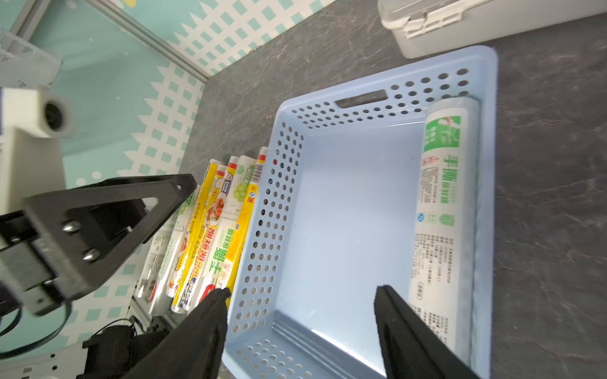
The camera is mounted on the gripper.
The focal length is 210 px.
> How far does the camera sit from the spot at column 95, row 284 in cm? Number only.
14.2
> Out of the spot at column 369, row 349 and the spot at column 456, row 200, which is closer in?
spot at column 456, row 200
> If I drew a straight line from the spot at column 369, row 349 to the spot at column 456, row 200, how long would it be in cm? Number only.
18.1
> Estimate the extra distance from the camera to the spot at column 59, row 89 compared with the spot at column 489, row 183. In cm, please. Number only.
42.4
